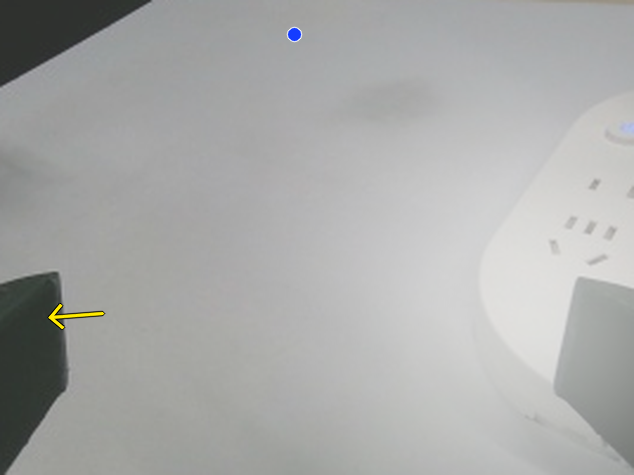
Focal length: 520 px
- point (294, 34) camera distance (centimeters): 45.3
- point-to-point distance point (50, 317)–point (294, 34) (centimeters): 41.8
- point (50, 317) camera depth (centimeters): 8.1
